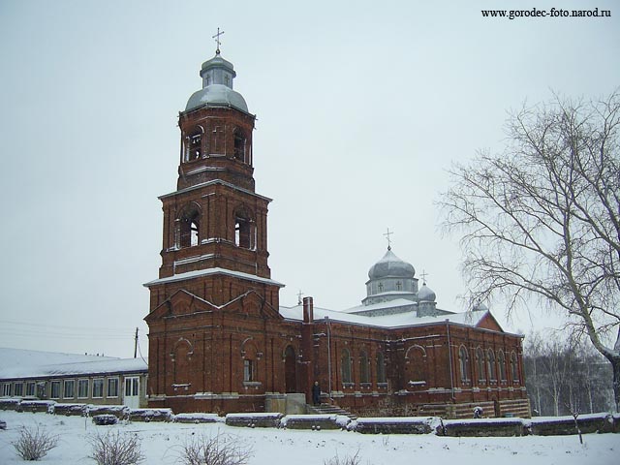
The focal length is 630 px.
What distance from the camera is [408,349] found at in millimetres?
46969

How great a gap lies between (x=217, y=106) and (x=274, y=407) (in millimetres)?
17127

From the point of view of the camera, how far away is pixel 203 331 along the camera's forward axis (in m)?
33.0

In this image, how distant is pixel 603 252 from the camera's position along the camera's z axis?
59.6 feet

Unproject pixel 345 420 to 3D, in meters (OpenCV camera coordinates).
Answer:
(1.32, 7.05, 23.75)

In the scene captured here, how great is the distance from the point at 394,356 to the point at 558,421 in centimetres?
2815

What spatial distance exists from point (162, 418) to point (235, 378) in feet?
16.5

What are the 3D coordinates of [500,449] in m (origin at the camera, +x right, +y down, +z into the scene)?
(5.12, 5.82, 17.06)

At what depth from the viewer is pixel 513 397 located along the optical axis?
177 ft

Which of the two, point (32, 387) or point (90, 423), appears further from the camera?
point (32, 387)

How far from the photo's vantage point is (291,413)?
3447 centimetres

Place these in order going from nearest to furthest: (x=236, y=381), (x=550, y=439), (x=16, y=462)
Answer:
(x=16, y=462) < (x=550, y=439) < (x=236, y=381)

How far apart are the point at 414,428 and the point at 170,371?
56.3 feet

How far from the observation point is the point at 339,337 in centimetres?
4200

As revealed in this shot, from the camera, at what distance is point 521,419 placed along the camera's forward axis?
65.2 ft

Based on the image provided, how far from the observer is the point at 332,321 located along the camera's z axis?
41.2 meters

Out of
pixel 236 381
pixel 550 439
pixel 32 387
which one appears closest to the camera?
pixel 550 439

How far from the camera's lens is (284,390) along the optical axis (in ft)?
120

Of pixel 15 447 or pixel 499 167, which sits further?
pixel 499 167

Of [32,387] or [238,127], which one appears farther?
[32,387]

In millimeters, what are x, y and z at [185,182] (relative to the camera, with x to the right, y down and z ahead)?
(-7174, -2875, 36594)

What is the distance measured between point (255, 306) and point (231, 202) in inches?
234

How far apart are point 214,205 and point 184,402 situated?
10501mm
